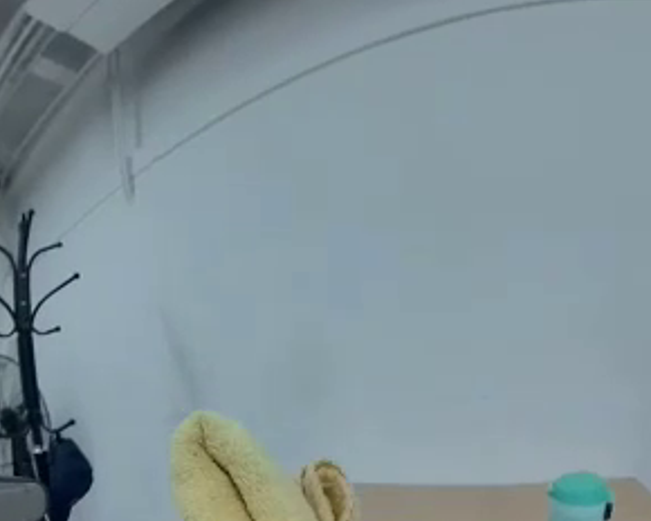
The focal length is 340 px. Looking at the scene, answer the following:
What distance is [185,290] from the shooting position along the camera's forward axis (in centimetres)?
136.4

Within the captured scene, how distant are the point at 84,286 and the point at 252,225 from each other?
1.261 metres

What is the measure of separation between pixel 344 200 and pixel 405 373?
1.886ft

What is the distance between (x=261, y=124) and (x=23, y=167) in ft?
9.408

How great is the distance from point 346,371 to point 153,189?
50.48 inches

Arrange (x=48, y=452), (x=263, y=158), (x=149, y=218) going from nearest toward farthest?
(x=48, y=452) → (x=263, y=158) → (x=149, y=218)

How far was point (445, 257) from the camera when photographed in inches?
38.08

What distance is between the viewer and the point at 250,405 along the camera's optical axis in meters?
1.119

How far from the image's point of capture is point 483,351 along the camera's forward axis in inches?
33.82

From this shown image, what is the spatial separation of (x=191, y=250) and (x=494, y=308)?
3.753 ft

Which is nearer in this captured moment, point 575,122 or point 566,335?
point 566,335

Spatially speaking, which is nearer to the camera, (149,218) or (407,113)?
(407,113)

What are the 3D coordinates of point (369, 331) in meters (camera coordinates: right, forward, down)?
(0.133, 1.005, 0.205)

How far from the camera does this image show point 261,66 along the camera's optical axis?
147.6cm

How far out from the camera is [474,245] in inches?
37.03

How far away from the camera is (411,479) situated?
0.835 m

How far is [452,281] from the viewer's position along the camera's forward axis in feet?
3.092

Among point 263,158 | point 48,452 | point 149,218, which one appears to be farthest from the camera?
point 149,218

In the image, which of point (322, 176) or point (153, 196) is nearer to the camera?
point (322, 176)

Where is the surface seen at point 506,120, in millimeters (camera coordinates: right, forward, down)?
(521, 989, -436)

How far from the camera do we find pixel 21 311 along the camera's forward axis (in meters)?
0.877

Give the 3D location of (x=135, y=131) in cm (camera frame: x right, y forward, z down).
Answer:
(-101.6, 180.7, -77.4)

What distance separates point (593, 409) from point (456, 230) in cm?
60.2
